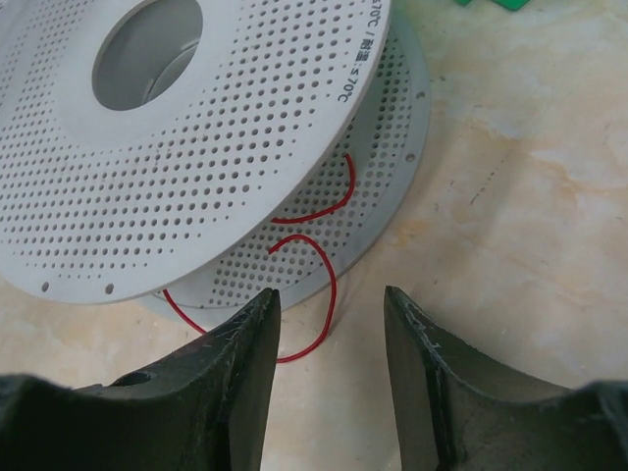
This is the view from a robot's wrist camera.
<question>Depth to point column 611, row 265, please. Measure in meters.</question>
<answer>about 0.135m</answer>
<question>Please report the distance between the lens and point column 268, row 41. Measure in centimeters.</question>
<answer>about 13.8cm</answer>
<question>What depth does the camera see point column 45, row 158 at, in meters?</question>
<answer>about 0.170m</answer>
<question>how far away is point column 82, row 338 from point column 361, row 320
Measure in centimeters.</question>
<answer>about 15.2cm</answer>
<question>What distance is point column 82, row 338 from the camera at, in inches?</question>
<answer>about 8.9in</answer>
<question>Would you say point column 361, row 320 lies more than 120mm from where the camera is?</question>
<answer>yes</answer>
